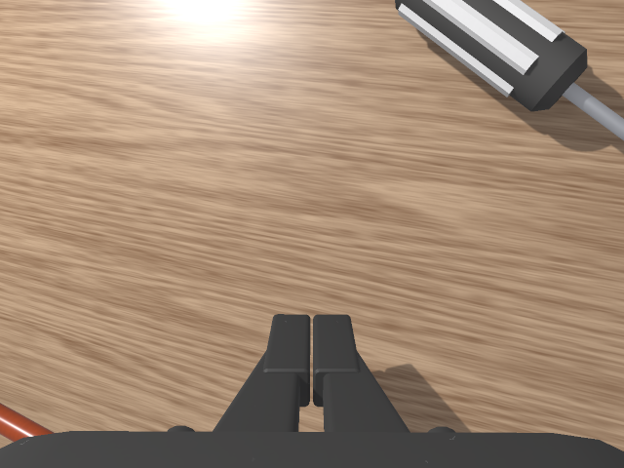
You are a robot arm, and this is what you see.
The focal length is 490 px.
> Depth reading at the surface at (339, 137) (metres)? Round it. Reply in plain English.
The estimated depth of the surface at (339, 137) from the camera is 0.15 metres.
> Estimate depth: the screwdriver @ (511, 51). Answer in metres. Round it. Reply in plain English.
In this image, the depth of the screwdriver @ (511, 51) is roughly 0.12 metres.
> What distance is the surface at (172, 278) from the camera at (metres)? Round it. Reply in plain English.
By my estimate, the surface at (172, 278) is 0.17 metres from the camera.
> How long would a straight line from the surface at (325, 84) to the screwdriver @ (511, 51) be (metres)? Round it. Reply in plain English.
The estimated distance from the screwdriver @ (511, 51) to the surface at (325, 84) is 0.06 metres.
